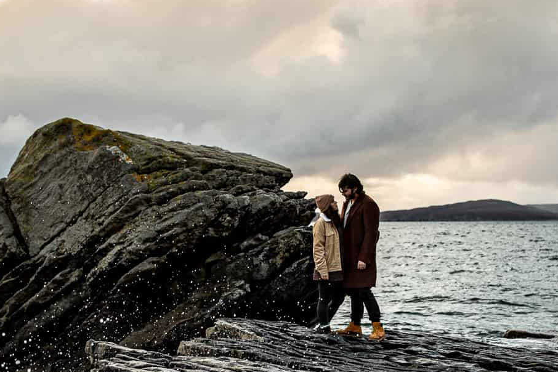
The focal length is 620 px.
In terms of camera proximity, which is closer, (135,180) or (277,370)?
(277,370)

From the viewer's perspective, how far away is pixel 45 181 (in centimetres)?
1876

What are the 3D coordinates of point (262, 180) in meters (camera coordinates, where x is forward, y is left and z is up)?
(19.21, 0.51, 0.12)

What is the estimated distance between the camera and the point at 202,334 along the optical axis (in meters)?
15.7

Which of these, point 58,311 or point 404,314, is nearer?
point 58,311

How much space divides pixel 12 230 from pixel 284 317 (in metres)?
8.18

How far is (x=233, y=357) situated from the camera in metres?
11.5

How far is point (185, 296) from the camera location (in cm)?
1629

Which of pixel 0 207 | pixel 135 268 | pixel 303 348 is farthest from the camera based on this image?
pixel 0 207

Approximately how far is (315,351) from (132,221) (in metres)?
6.98

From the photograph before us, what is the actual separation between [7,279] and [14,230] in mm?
1612

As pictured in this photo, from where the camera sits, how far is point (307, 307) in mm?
17679

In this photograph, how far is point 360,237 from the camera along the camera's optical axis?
44.3 feet

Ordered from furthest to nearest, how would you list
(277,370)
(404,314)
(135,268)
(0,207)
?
(404,314) > (0,207) > (135,268) > (277,370)

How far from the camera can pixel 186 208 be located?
16536 mm

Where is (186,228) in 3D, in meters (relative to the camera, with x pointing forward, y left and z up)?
(16.03, 2.38, -1.13)

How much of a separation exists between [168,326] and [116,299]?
1568 millimetres

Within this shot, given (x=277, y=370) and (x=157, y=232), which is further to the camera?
(x=157, y=232)

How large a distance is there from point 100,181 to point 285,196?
5.26 meters

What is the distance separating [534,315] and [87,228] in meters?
24.2

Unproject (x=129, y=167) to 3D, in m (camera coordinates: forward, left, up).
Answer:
(17.64, 4.16, 0.44)

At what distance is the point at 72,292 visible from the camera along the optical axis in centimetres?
1622

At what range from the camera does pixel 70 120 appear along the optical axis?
19745 millimetres
